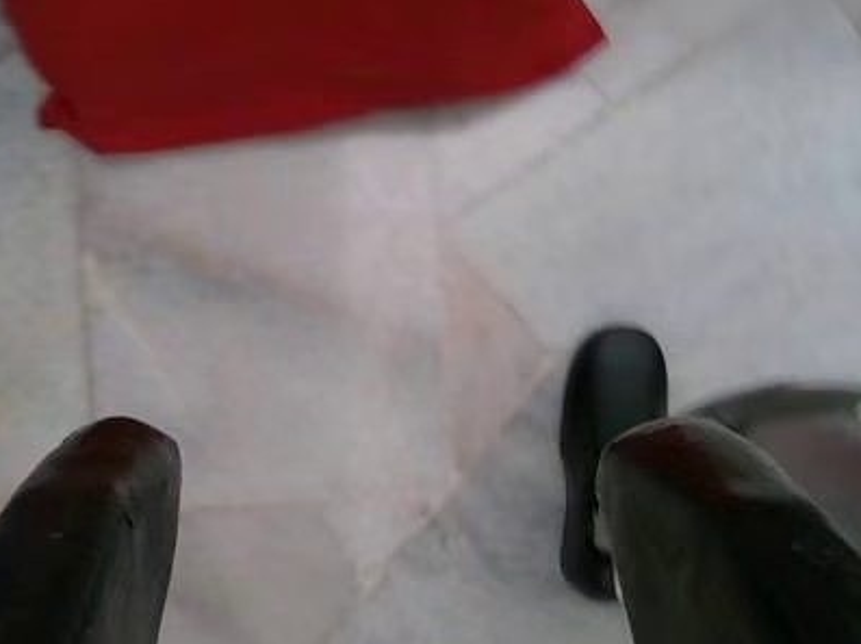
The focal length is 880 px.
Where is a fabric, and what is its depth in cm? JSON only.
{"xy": [185, 16], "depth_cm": 49.6}
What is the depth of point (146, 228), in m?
0.64
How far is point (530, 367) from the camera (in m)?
0.62
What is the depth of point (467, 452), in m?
0.63
